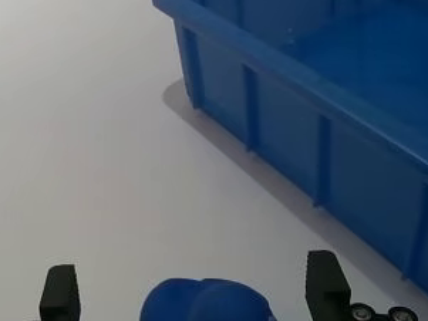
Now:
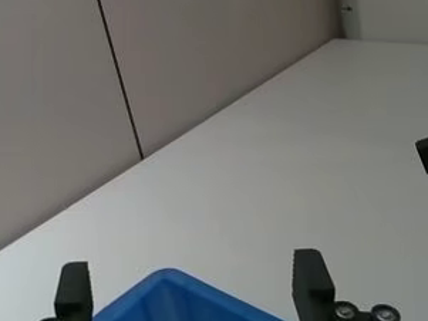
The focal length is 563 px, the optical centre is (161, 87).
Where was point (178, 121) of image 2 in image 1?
out of view
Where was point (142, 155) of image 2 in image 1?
out of view
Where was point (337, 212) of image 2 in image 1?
out of view
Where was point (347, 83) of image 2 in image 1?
out of view
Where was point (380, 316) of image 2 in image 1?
on the gripper
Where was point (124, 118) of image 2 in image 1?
out of view
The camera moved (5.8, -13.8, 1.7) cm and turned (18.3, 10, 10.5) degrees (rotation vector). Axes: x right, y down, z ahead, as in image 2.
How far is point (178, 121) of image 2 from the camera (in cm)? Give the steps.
Match in image 1: out of view, so can't triangulate
Estimated depth ≈ 71.1 cm
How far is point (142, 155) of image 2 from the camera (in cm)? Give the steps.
Match in image 1: out of view, so can't triangulate
Estimated depth ≈ 67.7 cm
